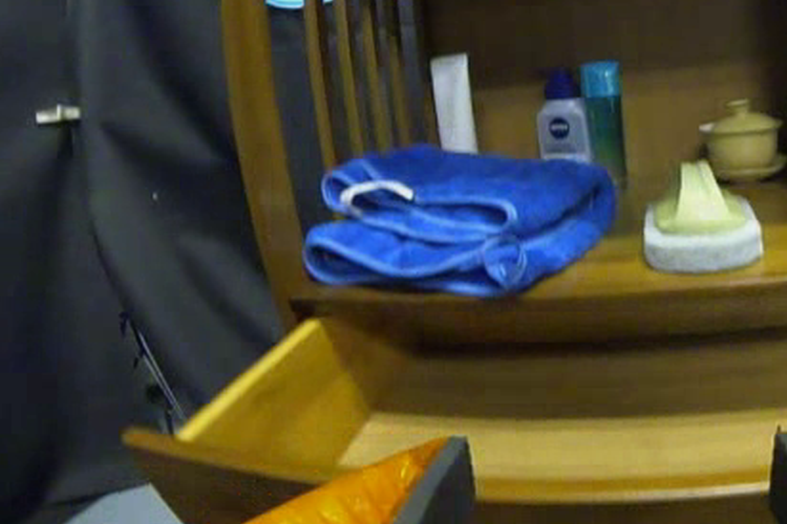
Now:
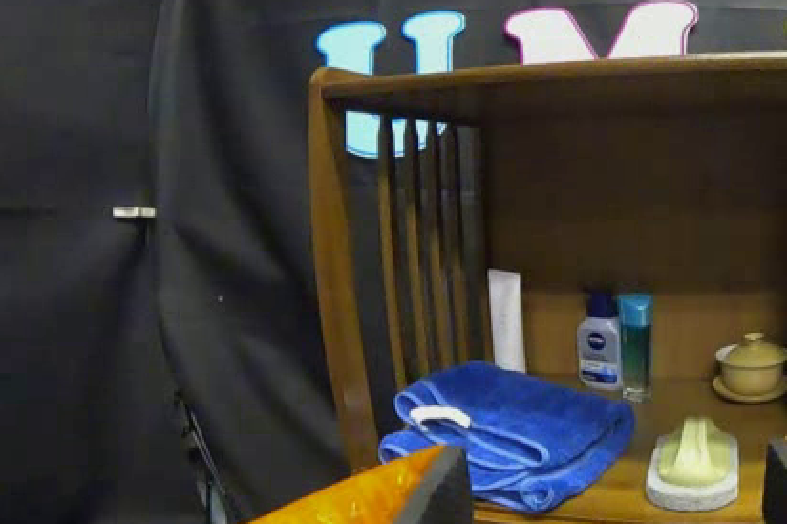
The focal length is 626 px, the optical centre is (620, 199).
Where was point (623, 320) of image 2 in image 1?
[588, 95]
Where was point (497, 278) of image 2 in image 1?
[440, 66]
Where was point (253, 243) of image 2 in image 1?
[185, 130]
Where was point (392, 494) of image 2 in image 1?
on the gripper
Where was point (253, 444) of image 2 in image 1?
[206, 357]
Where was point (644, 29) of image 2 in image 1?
out of view
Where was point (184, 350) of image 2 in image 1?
[122, 259]
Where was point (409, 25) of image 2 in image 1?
out of view
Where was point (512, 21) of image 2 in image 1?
out of view
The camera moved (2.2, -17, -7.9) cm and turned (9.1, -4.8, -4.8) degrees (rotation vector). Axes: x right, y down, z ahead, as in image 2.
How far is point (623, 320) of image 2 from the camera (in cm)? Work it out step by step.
In image 1: (588, 95)
Lens distortion: too large to triangulate
Depth by eye ~ 69.0 cm
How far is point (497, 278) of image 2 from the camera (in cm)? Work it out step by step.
In image 1: (440, 66)
Lens distortion: too large to triangulate
Depth by eye ~ 72.2 cm
